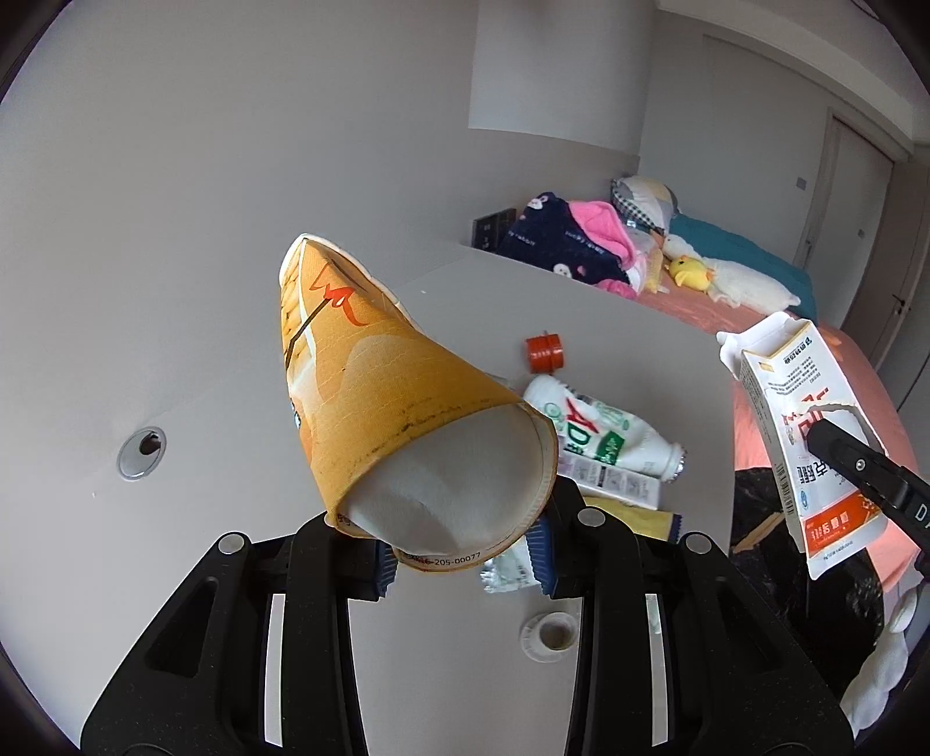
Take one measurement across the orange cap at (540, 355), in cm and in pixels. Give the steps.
Real size ≈ 3.6 cm
Endpoints: (526, 358), (564, 351)
Size in pixels = √((564 − 526)² + (358 − 351)²) = 39 px
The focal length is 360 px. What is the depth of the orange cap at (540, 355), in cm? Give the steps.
Depth = focal length × real size ÷ size in pixels = 360 × 3.6 ÷ 39 = 33.2 cm
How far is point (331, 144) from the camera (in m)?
0.314
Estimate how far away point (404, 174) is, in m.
0.432
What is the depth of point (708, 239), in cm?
148.4
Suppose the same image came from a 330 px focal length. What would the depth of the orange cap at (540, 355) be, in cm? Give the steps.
Depth = focal length × real size ÷ size in pixels = 330 × 3.6 ÷ 39 = 30.5 cm
